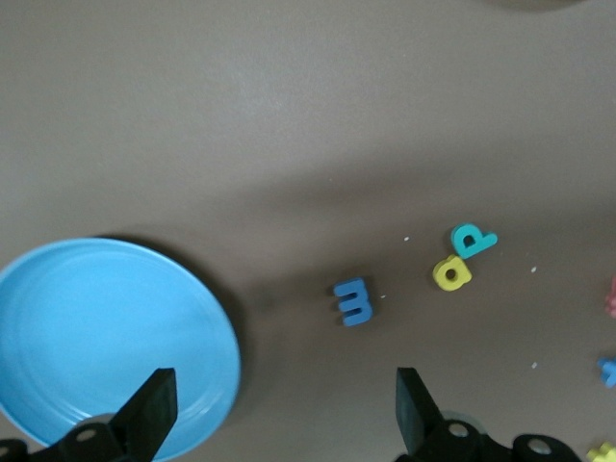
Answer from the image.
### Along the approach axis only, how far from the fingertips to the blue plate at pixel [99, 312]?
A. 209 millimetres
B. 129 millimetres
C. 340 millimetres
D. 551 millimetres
B.

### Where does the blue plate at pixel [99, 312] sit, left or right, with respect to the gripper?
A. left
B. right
A.

